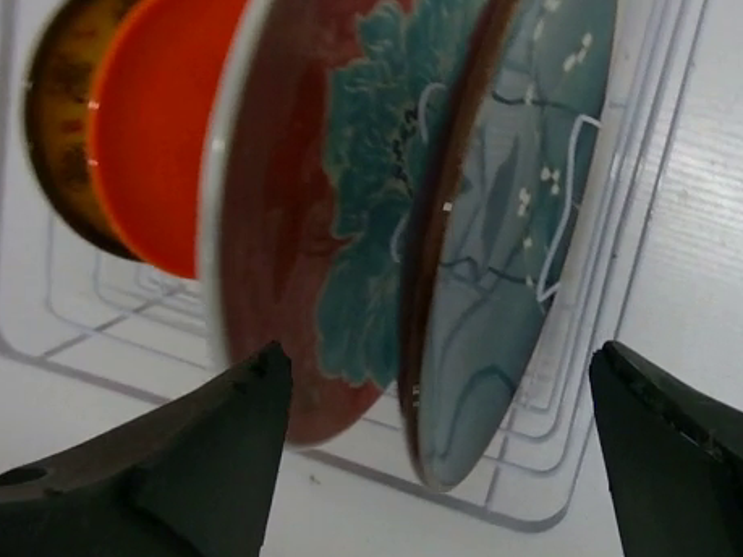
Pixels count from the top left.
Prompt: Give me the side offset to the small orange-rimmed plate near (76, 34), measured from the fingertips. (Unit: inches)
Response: left by 5.7in

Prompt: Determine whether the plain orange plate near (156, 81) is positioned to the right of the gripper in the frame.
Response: no

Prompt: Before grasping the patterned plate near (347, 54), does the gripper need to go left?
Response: yes

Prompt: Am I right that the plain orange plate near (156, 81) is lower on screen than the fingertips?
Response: no

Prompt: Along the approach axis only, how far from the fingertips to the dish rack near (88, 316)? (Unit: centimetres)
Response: ~18.2cm

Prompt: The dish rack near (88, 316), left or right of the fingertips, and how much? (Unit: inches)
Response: left by 9.5in

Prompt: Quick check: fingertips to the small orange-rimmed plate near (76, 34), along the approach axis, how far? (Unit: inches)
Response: ~6.2in

